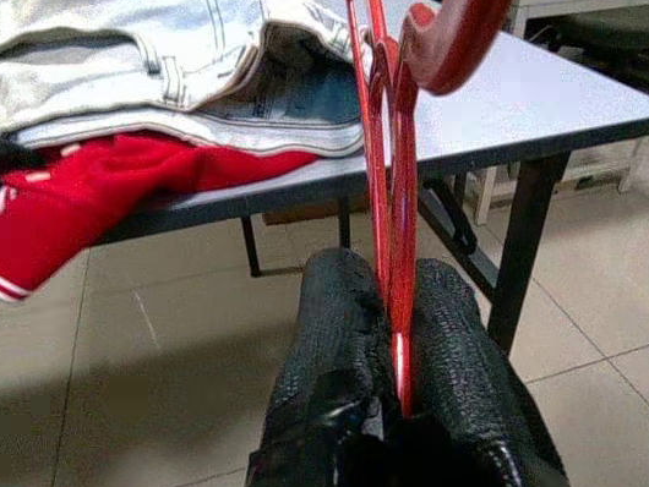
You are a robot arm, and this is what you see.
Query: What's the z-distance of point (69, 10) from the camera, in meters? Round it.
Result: 0.37 meters
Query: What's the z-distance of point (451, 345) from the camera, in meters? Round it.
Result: 0.06 meters
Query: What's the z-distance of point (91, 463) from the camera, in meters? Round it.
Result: 0.90 meters
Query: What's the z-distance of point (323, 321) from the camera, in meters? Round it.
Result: 0.07 meters
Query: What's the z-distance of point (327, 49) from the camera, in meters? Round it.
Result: 0.31 meters
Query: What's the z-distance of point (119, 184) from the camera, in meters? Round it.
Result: 0.26 meters
